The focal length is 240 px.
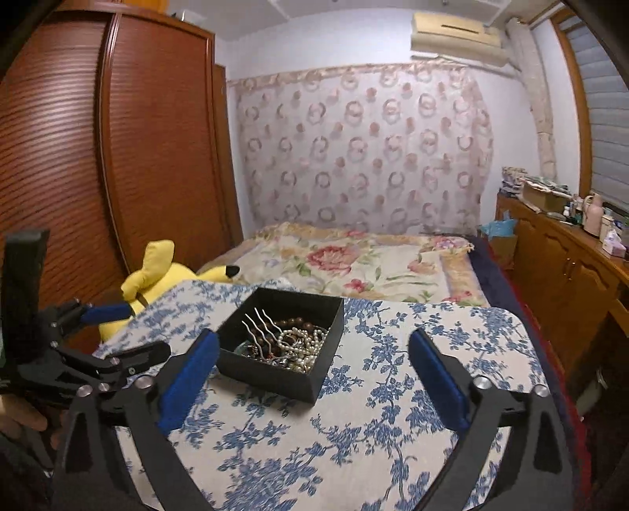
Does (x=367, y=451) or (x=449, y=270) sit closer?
(x=367, y=451)

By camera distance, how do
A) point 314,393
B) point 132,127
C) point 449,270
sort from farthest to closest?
point 449,270 > point 132,127 > point 314,393

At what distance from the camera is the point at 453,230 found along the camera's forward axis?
74.42 inches

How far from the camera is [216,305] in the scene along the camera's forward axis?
413mm

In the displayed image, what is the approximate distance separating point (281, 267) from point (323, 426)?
974mm

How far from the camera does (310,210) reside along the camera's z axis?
223.0 cm

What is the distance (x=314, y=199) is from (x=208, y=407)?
6.876 feet

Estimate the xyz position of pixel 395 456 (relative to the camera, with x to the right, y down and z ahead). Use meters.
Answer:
(0.075, 0.176, 0.161)

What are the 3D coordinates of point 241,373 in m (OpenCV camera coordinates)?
(-0.081, 0.122, 0.246)

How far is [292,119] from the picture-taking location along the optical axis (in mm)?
1890

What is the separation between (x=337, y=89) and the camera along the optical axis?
167.7 centimetres

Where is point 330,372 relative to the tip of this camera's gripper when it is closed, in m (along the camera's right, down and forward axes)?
(0.020, 0.090, 0.139)

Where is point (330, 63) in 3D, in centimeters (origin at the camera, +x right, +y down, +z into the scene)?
(14.7, -178.1, 158.1)

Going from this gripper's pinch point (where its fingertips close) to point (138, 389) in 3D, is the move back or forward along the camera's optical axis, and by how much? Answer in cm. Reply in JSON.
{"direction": "back", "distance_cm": 7.3}

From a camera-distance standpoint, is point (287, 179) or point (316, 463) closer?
point (316, 463)

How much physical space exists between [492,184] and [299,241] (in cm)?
178.4

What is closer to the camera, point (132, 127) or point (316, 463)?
point (316, 463)

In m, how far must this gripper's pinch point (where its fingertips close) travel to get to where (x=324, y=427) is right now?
0.145

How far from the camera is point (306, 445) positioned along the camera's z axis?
0.606ft

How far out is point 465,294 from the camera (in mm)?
804

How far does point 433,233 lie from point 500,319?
1895 mm

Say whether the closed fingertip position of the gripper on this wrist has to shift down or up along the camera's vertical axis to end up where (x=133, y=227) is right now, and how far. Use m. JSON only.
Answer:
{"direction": "up", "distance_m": 0.191}

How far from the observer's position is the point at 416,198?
1.909 metres

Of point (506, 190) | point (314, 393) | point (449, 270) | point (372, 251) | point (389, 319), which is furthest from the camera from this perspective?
point (506, 190)

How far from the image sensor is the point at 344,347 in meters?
0.303

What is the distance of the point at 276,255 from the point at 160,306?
855mm

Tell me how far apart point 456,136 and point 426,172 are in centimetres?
43.5
